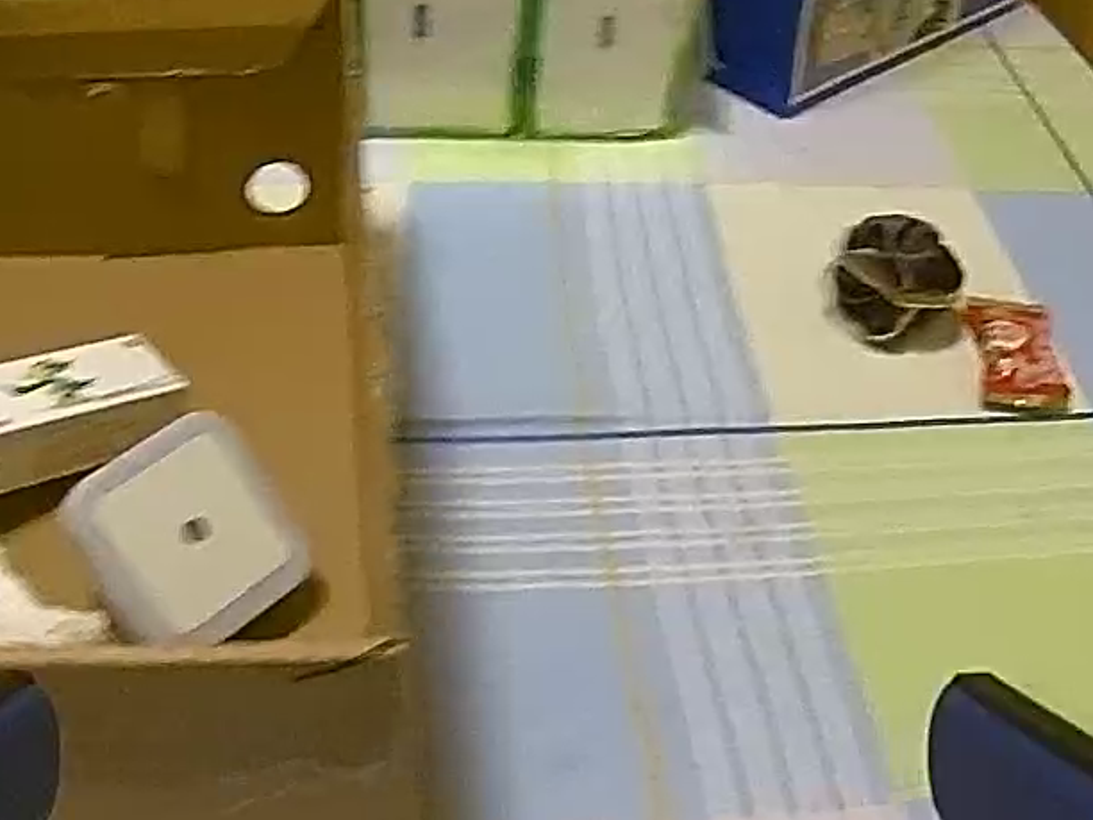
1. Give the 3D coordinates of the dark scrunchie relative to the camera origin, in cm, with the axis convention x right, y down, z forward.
(17.1, -3.6, 55.9)
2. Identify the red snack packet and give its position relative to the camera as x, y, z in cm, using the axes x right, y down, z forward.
(22.9, -0.3, 55.9)
